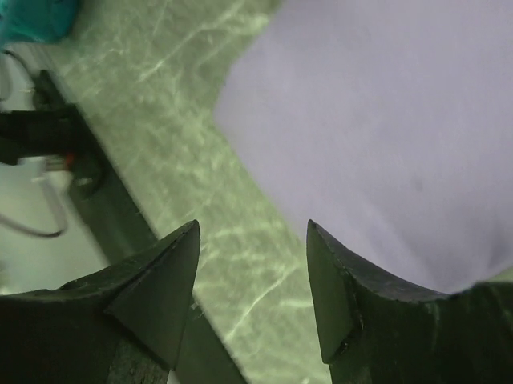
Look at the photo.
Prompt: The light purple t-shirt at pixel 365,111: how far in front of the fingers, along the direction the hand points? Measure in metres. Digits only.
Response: 0.119

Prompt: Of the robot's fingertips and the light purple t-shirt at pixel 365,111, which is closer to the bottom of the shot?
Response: the robot's fingertips

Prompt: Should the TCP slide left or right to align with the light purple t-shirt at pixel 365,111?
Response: right

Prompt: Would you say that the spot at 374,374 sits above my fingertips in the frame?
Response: no

